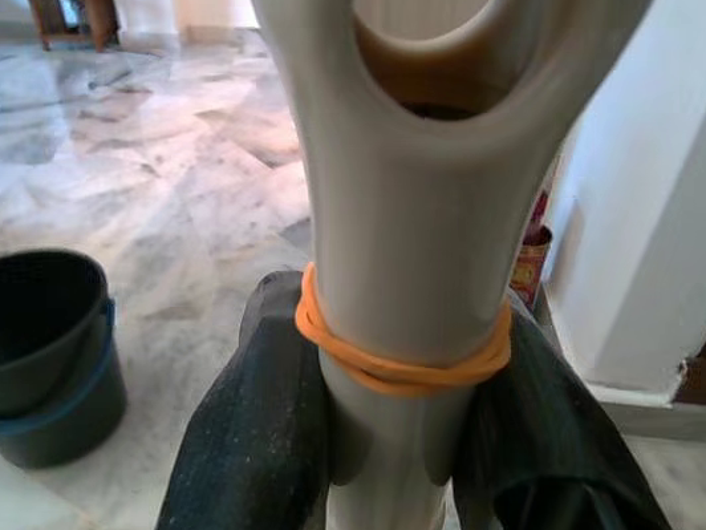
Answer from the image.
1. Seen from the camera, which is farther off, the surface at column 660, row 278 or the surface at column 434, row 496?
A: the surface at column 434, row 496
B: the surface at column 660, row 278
B: the surface at column 660, row 278
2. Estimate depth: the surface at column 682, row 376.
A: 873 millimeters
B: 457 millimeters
A: 873 millimeters
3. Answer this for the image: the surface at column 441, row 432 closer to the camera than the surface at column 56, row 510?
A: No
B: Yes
B: Yes
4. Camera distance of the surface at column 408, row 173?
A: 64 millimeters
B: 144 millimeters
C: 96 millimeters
A: 64 millimeters
